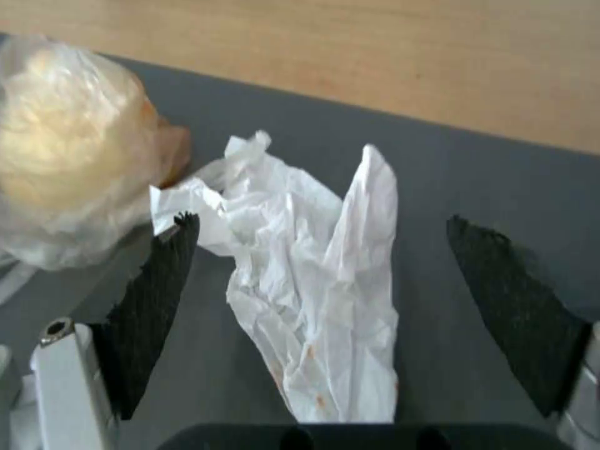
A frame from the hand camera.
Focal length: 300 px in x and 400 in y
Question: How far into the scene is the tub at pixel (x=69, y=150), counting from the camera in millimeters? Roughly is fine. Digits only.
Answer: 136

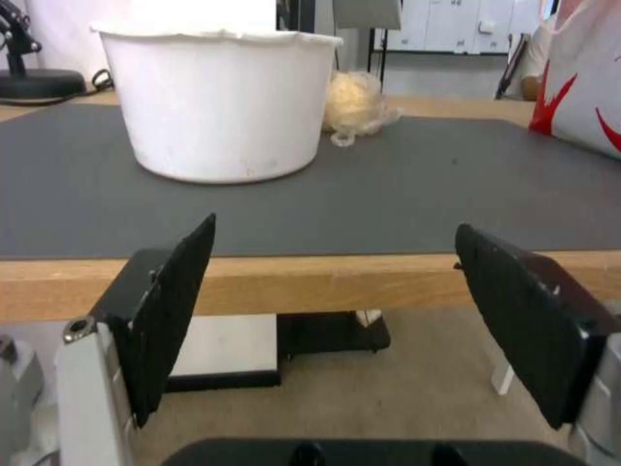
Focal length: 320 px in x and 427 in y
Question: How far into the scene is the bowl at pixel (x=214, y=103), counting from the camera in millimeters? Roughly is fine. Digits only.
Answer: 242

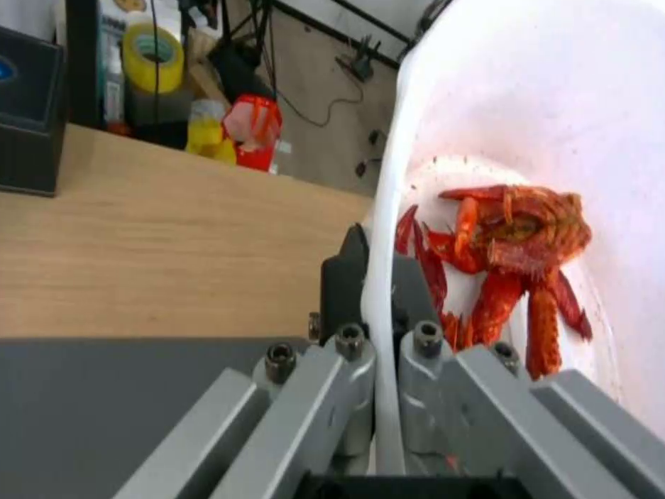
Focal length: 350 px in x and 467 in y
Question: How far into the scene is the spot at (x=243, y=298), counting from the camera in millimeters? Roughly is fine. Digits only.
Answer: 527

